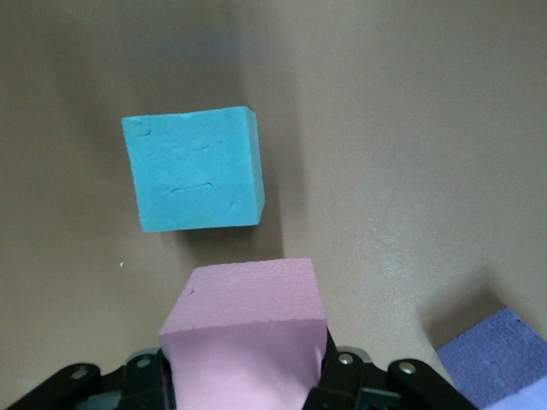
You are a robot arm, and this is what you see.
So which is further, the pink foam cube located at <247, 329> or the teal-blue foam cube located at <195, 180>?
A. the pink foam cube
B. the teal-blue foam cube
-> B
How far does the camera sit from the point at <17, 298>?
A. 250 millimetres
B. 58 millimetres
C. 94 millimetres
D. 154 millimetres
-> A
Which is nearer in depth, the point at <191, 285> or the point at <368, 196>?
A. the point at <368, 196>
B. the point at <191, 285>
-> B
